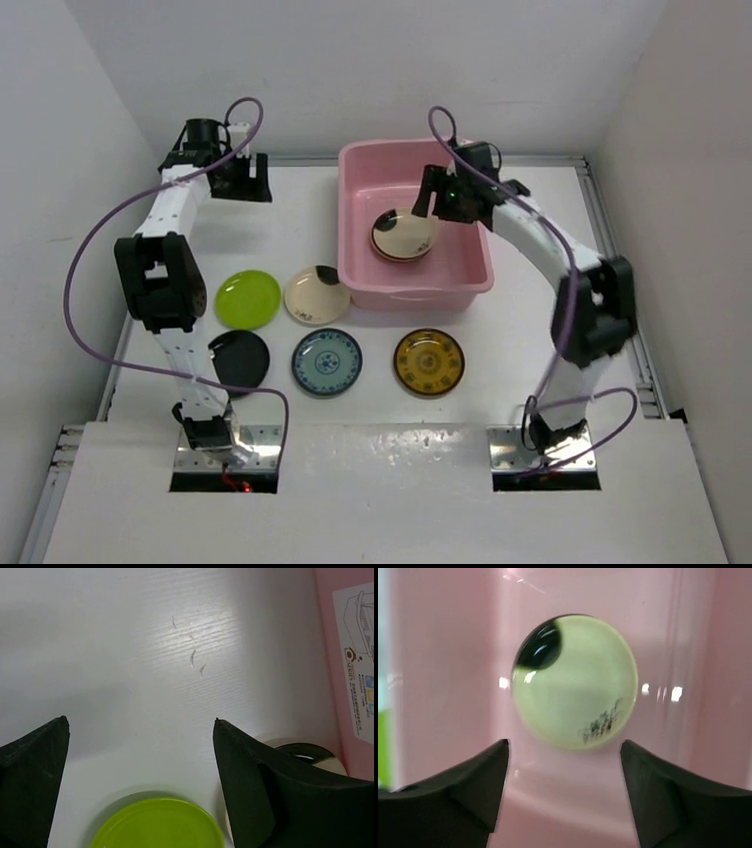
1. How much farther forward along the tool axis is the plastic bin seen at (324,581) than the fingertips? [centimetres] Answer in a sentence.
The plastic bin seen at (324,581) lies ahead of the gripper tips, along the gripper axis, by 17.3 cm.
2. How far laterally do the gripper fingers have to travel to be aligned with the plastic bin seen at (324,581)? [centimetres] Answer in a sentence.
The sideways correction needed to align the end effector with the plastic bin seen at (324,581) is 17.2 cm to the right.
